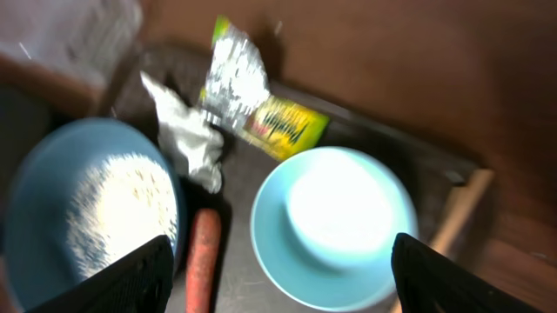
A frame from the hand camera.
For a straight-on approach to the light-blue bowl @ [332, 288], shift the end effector 4 cm to the right and 11 cm down.
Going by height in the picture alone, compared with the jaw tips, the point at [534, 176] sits higher.
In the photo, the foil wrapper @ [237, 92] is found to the left of the gripper.
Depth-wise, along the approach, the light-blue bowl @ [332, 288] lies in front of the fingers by 8 cm.
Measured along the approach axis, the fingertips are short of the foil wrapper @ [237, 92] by 21 cm.
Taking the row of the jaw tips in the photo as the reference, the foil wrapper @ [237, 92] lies above it.
